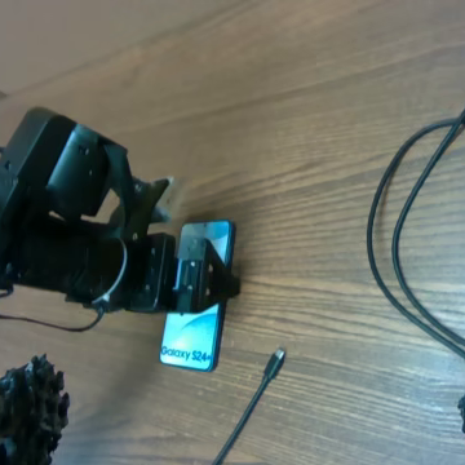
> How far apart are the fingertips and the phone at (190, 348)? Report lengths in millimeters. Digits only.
356
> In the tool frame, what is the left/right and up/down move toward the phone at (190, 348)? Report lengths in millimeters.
85 left, then 217 down
